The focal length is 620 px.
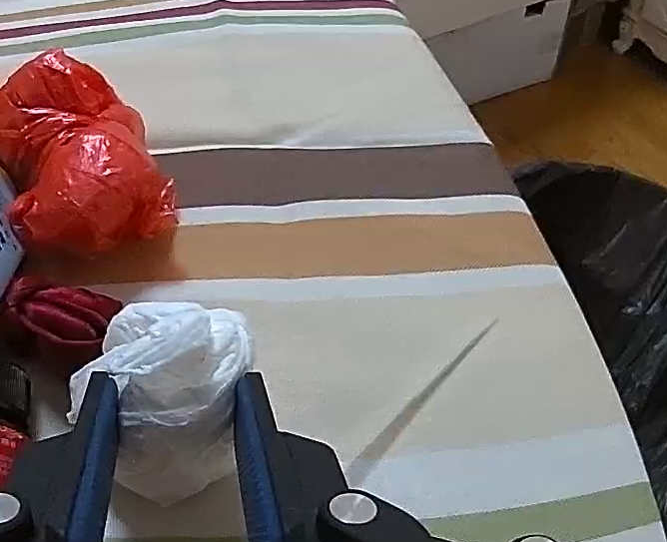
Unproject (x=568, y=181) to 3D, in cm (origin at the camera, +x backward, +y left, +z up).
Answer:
(-35.7, -14.7, 5.2)

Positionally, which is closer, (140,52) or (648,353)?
(140,52)

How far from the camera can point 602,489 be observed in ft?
0.482

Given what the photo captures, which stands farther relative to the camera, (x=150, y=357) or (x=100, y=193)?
(x=100, y=193)

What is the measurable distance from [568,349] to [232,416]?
10.7 cm

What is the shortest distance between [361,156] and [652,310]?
24.0 cm

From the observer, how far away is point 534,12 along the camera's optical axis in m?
1.325

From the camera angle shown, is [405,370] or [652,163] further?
[652,163]

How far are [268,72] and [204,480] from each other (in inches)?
7.19

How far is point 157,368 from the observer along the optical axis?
113 mm

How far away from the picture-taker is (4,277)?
142mm

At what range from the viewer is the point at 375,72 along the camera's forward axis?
0.858 ft

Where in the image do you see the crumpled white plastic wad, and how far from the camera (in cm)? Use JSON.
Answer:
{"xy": [181, 395], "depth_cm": 11.3}

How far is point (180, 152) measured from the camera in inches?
8.49

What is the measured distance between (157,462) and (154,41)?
0.217 meters

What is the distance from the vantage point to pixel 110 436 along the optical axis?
0.099 metres

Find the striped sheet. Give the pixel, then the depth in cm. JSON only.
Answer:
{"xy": [375, 236], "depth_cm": 19.7}

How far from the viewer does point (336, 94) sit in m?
0.248

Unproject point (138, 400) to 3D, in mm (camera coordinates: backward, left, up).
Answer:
(-111, 36, -25)
